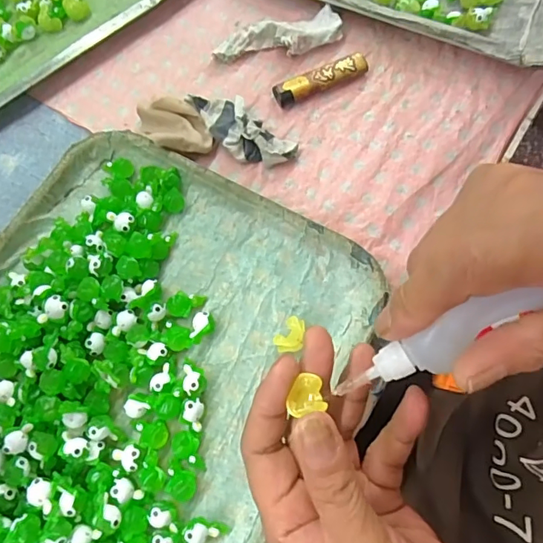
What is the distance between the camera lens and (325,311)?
1.103ft

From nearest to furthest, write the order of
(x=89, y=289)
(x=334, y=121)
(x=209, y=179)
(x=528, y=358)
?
(x=528, y=358) < (x=89, y=289) < (x=209, y=179) < (x=334, y=121)

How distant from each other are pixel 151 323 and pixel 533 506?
0.248 m

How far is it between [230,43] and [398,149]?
0.555 ft

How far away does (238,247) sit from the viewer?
35.2 centimetres

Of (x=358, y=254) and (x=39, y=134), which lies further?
(x=39, y=134)

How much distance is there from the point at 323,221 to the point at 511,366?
0.621 feet

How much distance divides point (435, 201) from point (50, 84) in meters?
0.336

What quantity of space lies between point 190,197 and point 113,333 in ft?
0.378

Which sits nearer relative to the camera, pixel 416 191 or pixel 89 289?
pixel 89 289

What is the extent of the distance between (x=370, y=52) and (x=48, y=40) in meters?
0.287

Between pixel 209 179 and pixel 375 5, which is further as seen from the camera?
pixel 375 5

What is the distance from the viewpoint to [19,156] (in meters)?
0.385

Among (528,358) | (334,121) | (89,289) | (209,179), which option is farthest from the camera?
(334,121)

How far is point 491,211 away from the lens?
0.663ft

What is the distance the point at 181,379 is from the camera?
321 mm

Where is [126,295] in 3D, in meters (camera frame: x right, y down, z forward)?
(-0.099, 0.016, 0.330)

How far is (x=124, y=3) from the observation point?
0.428 metres

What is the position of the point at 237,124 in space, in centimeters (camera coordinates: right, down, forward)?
(-2.7, -11.4, 36.7)

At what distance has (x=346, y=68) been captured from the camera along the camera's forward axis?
1.284 feet

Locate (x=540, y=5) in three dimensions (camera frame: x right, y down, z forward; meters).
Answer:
(0.231, -0.229, 0.406)

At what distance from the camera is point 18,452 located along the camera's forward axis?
0.942 feet

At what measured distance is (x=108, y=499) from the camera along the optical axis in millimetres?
291
